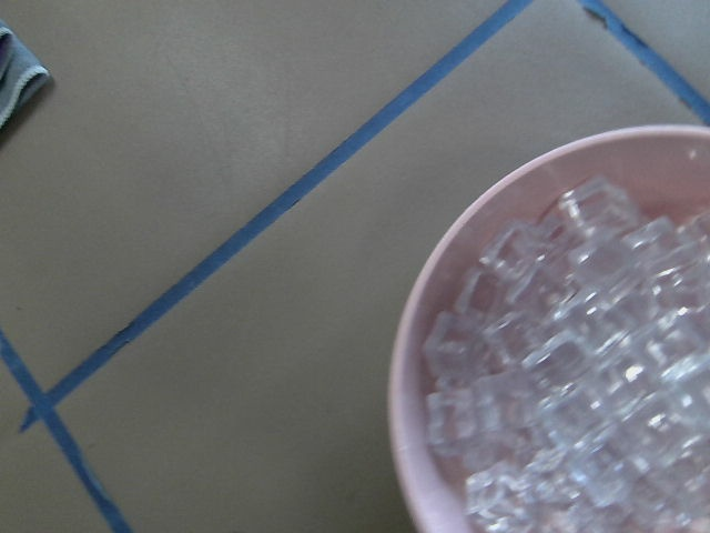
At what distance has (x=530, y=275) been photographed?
0.238m

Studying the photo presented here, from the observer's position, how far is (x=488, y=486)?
23.4cm

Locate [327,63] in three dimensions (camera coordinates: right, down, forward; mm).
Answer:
(-18, -125, 319)

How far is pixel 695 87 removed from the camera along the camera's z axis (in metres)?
0.295

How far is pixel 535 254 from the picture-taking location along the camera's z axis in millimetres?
241

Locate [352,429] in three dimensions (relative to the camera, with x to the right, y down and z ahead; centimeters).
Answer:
(-0.2, 9.2, 28.7)

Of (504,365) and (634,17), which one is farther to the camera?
(634,17)

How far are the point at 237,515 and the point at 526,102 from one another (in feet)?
0.949

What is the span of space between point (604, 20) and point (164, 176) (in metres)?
0.283

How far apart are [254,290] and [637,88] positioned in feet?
0.830

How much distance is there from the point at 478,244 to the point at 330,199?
106 millimetres

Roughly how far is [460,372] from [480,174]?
12.0cm

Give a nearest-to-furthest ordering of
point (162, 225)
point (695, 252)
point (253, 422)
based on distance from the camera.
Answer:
point (695, 252), point (253, 422), point (162, 225)

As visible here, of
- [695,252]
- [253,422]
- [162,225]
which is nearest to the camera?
[695,252]

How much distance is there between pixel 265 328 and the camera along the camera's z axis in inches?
11.77

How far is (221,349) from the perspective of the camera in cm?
30.0

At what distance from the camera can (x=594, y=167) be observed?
0.711 ft

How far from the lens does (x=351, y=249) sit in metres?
0.301

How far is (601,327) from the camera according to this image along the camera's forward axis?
227 millimetres

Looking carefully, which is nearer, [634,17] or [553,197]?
[553,197]

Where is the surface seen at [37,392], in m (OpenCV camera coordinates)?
(-0.191, 0.077, 0.307)
